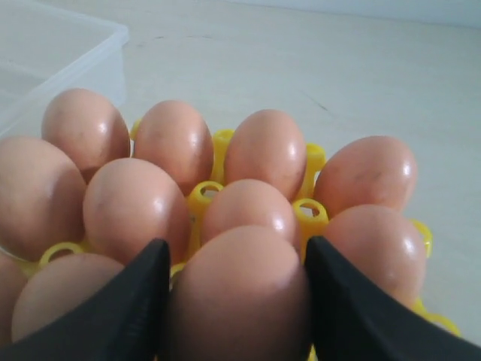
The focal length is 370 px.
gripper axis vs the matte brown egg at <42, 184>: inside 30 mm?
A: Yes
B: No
B: No
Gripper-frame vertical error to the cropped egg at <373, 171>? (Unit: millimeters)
8 mm up
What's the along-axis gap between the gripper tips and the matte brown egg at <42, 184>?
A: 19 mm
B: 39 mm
B: 39 mm
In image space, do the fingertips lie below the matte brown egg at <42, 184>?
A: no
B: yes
B: yes
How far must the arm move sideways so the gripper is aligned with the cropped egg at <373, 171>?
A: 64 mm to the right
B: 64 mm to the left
A: 64 mm to the right
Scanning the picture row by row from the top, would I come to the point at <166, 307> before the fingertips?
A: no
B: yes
A: no
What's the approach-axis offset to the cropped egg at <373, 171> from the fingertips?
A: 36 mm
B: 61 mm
B: 61 mm
